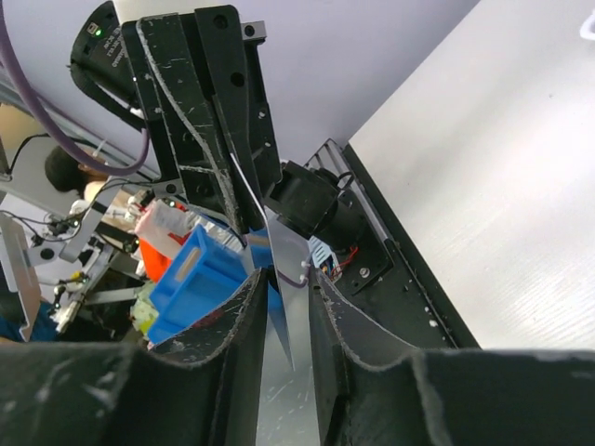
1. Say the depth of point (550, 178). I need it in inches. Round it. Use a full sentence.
Point (550, 178) lies at roughly 14 inches from the camera.
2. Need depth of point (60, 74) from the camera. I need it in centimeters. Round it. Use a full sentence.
From the viewpoint of this photo, point (60, 74) is 63 centimeters away.
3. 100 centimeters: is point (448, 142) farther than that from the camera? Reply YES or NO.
NO
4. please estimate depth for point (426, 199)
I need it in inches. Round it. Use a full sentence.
Measured from the camera, point (426, 199) is 19 inches away.
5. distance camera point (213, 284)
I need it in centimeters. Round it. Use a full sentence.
The camera is separated from point (213, 284) by 70 centimeters.
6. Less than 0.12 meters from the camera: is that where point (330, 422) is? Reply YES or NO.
YES
